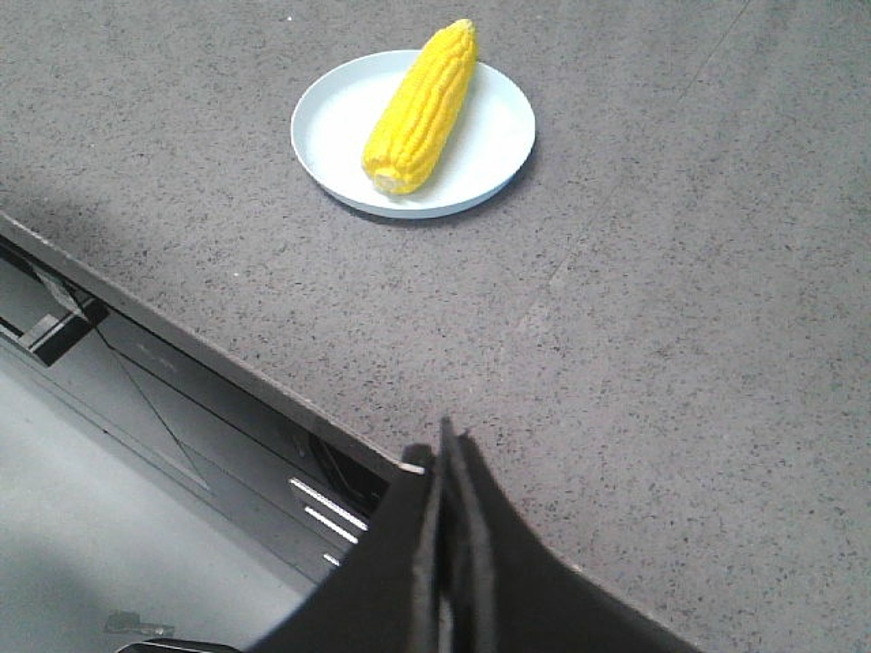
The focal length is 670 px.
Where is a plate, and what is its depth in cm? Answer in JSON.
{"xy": [336, 114], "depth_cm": 53.3}
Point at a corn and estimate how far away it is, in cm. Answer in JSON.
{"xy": [403, 148], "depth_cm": 45.5}
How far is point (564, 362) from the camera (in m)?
0.405
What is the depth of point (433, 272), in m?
0.446
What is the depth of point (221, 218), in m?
0.475
